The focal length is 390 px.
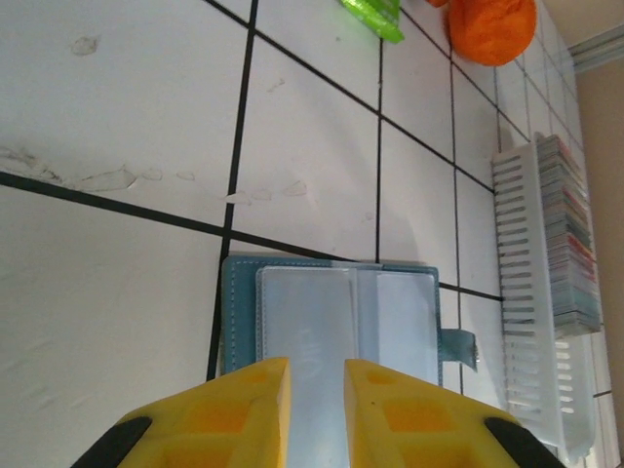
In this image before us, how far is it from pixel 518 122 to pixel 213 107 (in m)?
0.405

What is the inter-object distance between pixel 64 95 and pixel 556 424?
1.159 ft

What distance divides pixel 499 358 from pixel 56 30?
1.150 ft

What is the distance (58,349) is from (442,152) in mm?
275

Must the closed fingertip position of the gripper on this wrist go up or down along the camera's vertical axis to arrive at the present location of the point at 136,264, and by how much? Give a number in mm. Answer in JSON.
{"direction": "up", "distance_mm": 24}

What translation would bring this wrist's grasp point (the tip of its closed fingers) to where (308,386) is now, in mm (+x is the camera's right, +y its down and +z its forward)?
(-2, 31, 73)

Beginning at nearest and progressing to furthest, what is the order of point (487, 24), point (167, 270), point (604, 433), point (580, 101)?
1. point (167, 270)
2. point (487, 24)
3. point (604, 433)
4. point (580, 101)

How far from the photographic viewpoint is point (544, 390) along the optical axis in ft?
0.949

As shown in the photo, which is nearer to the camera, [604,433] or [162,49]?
[162,49]

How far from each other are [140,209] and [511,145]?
1.324 ft

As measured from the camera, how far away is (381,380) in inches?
3.02

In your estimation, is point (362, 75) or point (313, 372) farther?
point (362, 75)

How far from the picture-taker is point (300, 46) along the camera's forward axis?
203mm

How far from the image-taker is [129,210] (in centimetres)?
13.2

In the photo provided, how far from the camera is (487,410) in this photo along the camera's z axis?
6.6 cm

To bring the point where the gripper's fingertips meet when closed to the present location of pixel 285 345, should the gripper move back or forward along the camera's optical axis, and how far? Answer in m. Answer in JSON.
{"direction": "forward", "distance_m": 0.070}

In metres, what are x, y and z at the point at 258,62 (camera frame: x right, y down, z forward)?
(-0.024, -0.082, 0.181)

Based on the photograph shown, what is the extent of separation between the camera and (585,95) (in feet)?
2.447

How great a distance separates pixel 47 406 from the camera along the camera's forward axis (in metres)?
0.109

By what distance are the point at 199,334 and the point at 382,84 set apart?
0.197 meters

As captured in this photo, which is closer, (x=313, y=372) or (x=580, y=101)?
(x=313, y=372)

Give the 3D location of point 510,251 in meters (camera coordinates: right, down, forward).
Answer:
(0.174, 0.013, 0.333)

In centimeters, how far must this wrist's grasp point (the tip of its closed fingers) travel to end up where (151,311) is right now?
6.9

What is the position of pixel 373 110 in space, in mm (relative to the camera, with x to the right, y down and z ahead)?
(40, -79, 242)

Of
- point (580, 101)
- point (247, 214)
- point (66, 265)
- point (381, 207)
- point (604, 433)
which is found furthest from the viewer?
point (580, 101)

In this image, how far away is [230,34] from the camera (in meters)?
0.172

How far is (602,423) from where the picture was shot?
20.56 inches
